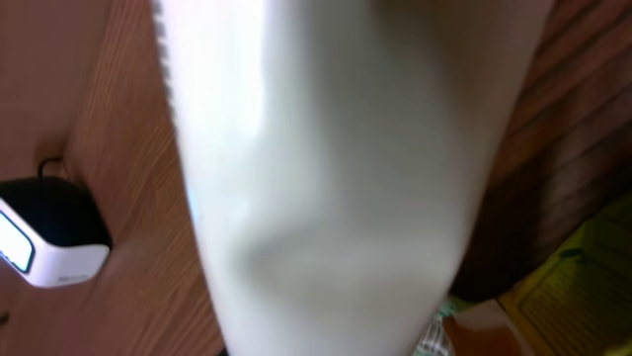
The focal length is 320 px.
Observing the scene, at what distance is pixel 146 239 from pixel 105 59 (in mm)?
191

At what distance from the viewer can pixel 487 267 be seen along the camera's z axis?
0.145m

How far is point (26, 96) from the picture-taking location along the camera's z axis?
34.1cm

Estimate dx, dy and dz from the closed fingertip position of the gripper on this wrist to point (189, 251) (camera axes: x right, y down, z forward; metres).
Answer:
(-0.108, 0.030, 0.183)

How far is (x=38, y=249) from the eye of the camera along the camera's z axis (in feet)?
1.071

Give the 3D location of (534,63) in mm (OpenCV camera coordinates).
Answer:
(89, -45, 127)

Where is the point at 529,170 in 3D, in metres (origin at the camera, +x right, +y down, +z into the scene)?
(0.090, -0.002, 0.132)

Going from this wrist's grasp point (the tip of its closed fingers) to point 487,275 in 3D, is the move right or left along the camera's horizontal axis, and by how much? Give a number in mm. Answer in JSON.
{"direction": "right", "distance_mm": 80}

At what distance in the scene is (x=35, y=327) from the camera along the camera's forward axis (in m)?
0.591

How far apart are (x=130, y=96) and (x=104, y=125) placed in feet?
0.219

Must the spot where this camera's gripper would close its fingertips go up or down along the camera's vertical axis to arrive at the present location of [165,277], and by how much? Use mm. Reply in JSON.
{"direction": "down", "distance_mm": 62}

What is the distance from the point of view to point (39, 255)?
0.329m

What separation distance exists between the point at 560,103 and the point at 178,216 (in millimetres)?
275

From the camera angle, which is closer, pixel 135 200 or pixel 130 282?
pixel 135 200

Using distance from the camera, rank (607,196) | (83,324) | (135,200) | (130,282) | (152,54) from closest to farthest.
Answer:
1. (607,196)
2. (152,54)
3. (135,200)
4. (130,282)
5. (83,324)

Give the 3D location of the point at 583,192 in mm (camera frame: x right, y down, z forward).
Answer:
(105, 6, 123)

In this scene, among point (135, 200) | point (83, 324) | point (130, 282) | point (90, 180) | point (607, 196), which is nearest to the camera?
point (607, 196)

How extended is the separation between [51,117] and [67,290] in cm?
26.2

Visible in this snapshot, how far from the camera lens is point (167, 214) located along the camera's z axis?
29.1 centimetres

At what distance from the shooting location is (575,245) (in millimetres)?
124

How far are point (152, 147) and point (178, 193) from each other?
0.176 feet

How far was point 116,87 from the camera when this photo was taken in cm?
32.2

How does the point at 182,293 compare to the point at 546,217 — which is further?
the point at 182,293

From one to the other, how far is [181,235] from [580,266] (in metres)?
0.272

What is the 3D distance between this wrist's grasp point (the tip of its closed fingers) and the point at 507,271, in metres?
0.098

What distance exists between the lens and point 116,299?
376 mm

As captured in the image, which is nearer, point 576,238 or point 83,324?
point 576,238
